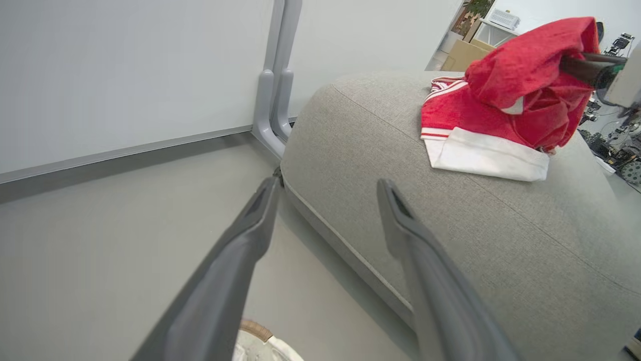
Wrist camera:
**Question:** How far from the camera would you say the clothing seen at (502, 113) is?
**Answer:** The clothing seen at (502, 113) appears at a camera distance of 0.314 metres.

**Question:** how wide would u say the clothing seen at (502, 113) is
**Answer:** For the clothing seen at (502, 113), the width is 0.218 metres.

